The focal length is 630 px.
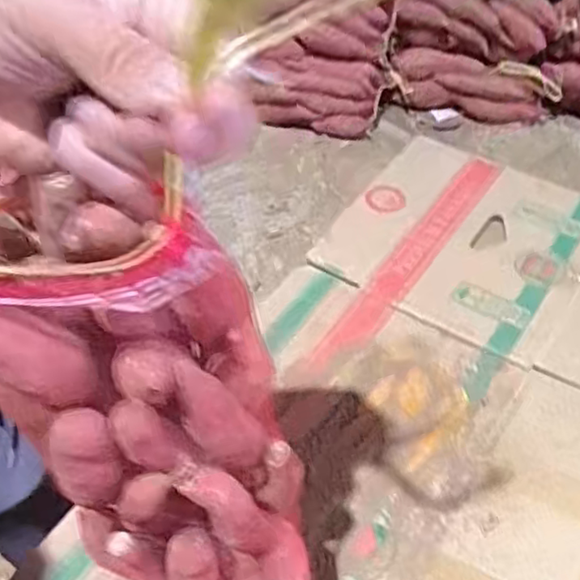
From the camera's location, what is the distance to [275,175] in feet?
4.786

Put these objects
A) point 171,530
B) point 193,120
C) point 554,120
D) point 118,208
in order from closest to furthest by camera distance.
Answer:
1. point 193,120
2. point 118,208
3. point 171,530
4. point 554,120

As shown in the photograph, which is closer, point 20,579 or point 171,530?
point 171,530

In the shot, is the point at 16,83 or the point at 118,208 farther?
the point at 118,208

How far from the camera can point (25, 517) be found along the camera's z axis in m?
0.611

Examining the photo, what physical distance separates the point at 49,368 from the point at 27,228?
0.190 feet

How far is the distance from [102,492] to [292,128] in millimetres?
1341

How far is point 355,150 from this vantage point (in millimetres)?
1511

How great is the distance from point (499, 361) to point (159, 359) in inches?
18.56

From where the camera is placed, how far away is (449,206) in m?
0.840

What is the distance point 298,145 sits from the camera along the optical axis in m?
1.545

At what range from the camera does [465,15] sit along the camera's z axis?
149.7 cm

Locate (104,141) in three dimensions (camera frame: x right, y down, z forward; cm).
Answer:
(-6.4, -4.7, 23.7)

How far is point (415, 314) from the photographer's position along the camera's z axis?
708mm

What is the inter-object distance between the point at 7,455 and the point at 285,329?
0.309m

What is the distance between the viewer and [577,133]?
1.522 meters

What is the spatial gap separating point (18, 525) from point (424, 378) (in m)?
0.443

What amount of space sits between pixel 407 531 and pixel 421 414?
4.98 inches

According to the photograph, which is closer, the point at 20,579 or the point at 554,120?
the point at 20,579

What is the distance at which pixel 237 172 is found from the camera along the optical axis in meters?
1.406

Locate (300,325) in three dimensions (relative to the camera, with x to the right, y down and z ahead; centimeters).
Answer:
(1.1, 4.6, 69.7)

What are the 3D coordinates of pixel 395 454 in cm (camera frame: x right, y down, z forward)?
(10.0, 16.0, 57.3)

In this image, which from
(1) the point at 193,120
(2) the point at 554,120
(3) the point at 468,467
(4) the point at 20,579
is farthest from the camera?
(2) the point at 554,120
